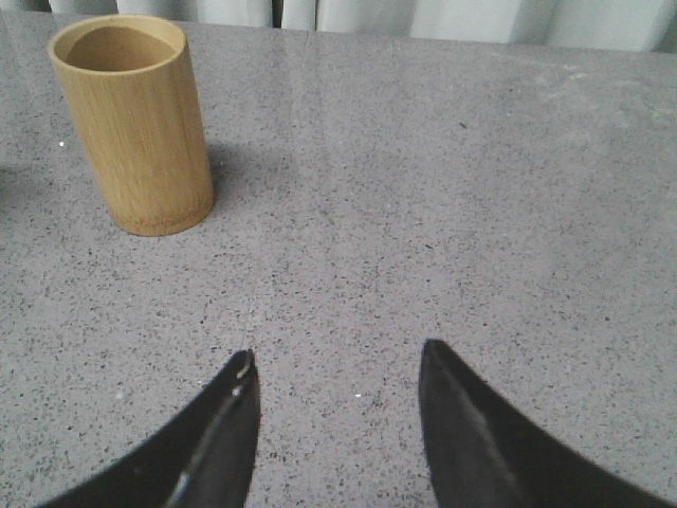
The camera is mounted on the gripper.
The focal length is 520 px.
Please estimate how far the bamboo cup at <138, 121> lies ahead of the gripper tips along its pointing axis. 214 mm
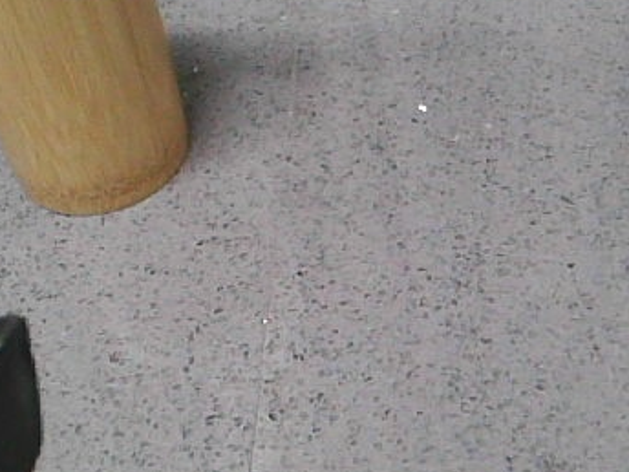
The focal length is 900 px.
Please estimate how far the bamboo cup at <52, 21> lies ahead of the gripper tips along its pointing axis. 201 mm
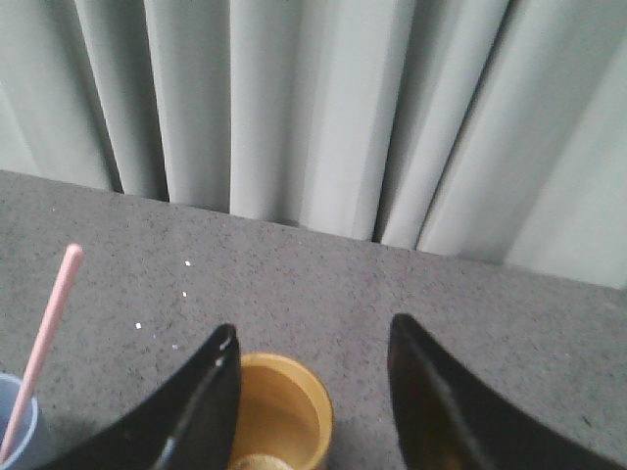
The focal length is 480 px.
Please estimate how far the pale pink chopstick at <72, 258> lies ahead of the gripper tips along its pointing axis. 120 mm
